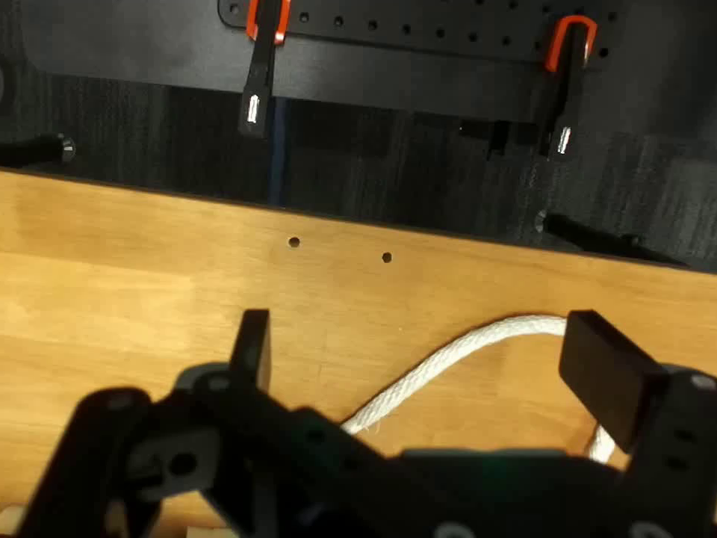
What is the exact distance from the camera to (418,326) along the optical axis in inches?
19.41

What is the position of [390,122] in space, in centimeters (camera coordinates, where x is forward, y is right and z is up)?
(132.2, 7.5, 34.9)

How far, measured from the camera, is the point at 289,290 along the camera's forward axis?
1.549 feet

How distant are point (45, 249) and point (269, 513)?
430 mm

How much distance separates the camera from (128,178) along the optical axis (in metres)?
1.282

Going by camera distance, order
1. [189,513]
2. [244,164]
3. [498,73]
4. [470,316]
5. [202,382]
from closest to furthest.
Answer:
[202,382] → [498,73] → [470,316] → [189,513] → [244,164]

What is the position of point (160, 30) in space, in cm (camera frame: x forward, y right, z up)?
(41.5, -15.3, 18.5)

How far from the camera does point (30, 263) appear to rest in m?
0.445

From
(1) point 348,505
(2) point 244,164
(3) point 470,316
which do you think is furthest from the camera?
(2) point 244,164

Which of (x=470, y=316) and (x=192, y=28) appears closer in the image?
(x=192, y=28)

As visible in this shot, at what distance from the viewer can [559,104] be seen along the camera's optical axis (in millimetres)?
442

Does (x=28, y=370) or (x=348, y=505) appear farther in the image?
(x=28, y=370)

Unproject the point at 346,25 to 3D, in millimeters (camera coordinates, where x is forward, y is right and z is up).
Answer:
(426, -10, 188)

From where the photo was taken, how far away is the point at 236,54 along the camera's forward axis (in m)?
0.425

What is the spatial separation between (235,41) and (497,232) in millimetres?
1112

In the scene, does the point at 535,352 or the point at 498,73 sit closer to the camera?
the point at 498,73

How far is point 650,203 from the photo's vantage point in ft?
4.794

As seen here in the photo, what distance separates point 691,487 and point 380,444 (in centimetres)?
46.4

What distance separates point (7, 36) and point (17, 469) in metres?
1.075

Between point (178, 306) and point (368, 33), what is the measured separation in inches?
10.82

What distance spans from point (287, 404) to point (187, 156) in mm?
940

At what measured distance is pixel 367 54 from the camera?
439 millimetres

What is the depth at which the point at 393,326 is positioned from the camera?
49.1 cm
